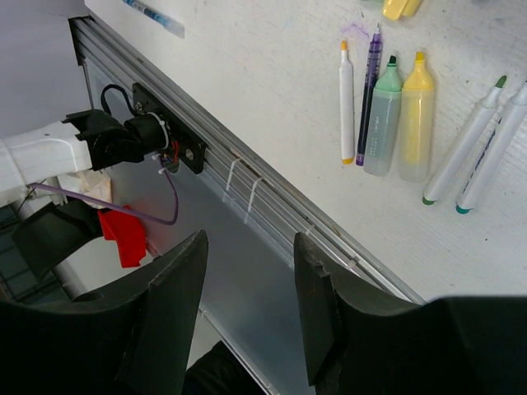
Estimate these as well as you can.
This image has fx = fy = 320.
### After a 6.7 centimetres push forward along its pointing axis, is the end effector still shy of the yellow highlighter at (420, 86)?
yes

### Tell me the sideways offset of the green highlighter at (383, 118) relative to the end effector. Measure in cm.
right 10.6

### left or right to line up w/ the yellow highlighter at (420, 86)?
right

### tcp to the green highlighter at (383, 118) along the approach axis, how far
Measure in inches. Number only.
5.7

